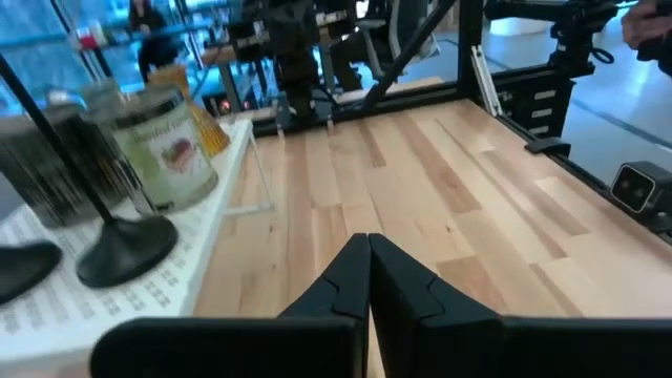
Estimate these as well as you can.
**Question:** What's the distance from my viewpoint to the jar at [163, 158], in m? A rough figure will do. Just the number.
**Answer:** 0.28

**Question:** Is the spot at pixel [319, 107] in front of the spot at pixel [617, 93], as seen from the camera? Answer yes or no.
**Answer:** yes

**Question:** What distance separates the jar at [163, 158] from the spot at pixel [540, 145], in m? A rough figure will do. Just the number.
**Answer:** 0.55

**Question:** What's the camera's distance to the spot at pixel [70, 216], in m? A rough figure will do. Just the number.
**Answer:** 0.30

